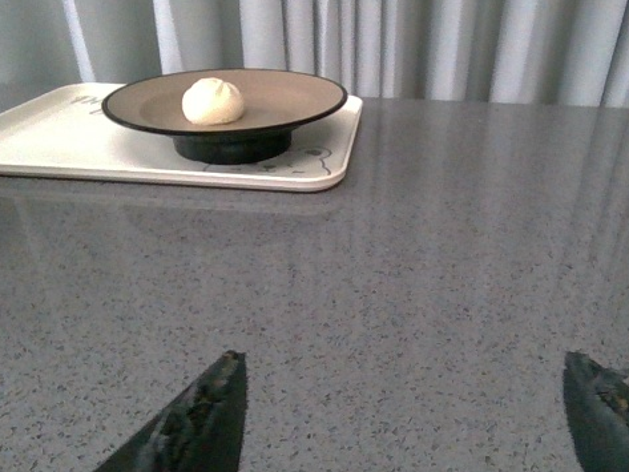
### Please tell me the depth of point (x=67, y=136) as seen from the camera.
Roughly 56.9 cm

### Report the point-to-point distance between the speckled grey table at (x=458, y=257) and the bun at (x=214, y=100).
Roughly 28.4 cm

### Report the depth value at the bun at (x=214, y=100).
Roughly 50.8 cm

### Quick one: depth of the speckled grey table at (x=458, y=257)?
Roughly 35.2 cm

### For this image, determine the depth of point (x=185, y=456).
Roughly 7.6 cm

### what depth is point (x=299, y=180) at
Roughly 43.3 cm

